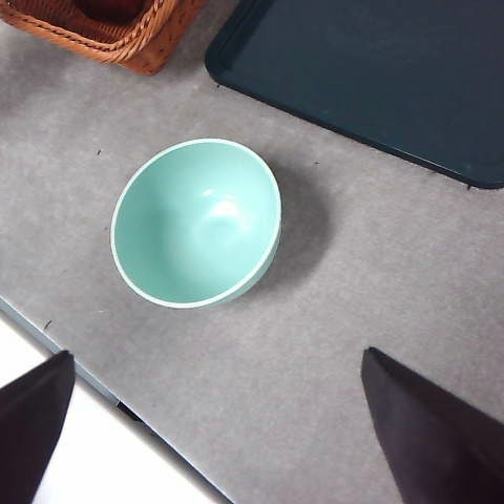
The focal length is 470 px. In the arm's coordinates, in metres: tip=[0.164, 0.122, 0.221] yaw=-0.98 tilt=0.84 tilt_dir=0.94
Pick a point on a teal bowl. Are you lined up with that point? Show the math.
Teal bowl: at (196, 222)
Where the gripper would land if lowered vertically: (332, 417)
Offset right in the image ≈ -0.089 m
Offset up in the image ≈ 0.144 m
Image right, in the arm's axes = (cos(yaw), sin(yaw)) = (cos(-0.98), sin(-0.98)) = (0.557, -0.830)
Image up, in the arm's axes = (-sin(yaw), cos(yaw)) = (0.830, 0.557)
Move = offset right * image right + offset up * image up = -0.089 * (0.557, -0.830) + 0.144 * (0.830, 0.557) = (0.070, 0.154) m
Goal = tip + move = (0.164, 0.122) + (0.070, 0.154) = (0.234, 0.276) m
Distance to move = sqrt(0.070^2 + 0.154^2) = 0.169 m
Lined up (within 0.02 m)? 0.169 >= 0.02, so no
